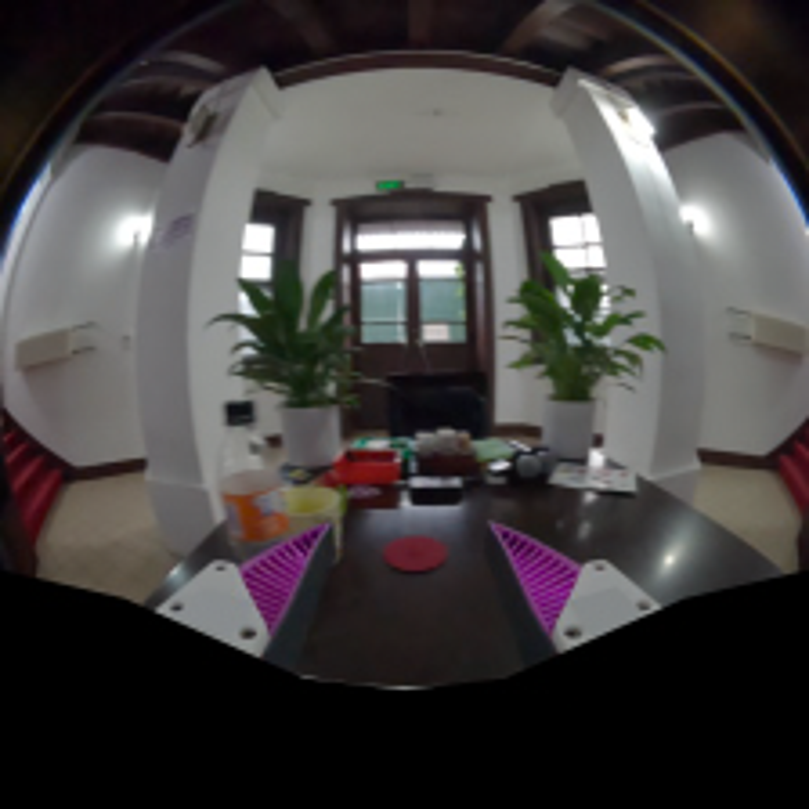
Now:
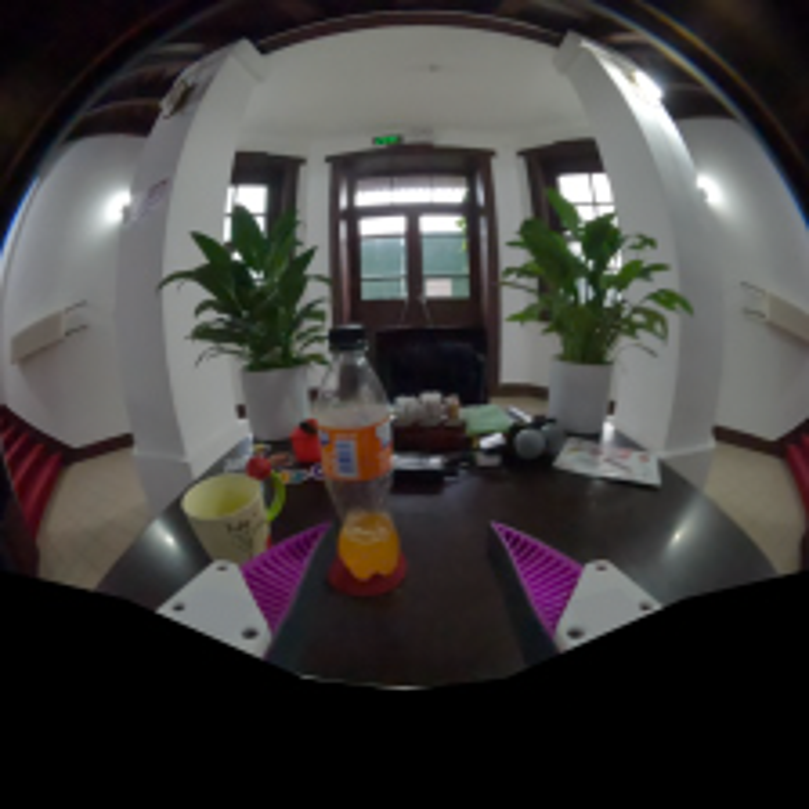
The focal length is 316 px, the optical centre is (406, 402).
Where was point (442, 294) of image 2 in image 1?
[439, 338]
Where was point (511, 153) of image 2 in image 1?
[506, 197]
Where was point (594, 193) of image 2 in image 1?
[583, 234]
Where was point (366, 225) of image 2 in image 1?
[367, 269]
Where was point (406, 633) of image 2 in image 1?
[454, 592]
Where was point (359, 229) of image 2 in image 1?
[360, 273]
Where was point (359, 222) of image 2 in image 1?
[361, 266]
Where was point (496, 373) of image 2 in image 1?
[492, 414]
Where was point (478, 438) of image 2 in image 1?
[487, 463]
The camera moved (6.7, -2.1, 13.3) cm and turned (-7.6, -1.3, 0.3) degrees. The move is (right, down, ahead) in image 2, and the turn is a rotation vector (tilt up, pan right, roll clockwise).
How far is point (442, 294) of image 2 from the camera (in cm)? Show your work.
In image 1: (439, 338)
Lens distortion: small
With the camera's turn undone = (439, 338) rotated by (7.6, 1.3, -0.3) degrees = (447, 292)
Disparity in x = 447 − 442 = 5 px, too small to triangulate
Depth by eye ≈ 360.6 cm
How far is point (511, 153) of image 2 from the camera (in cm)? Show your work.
In image 1: (506, 197)
Lens distortion: too large to triangulate
Depth by eye ≈ 264.4 cm
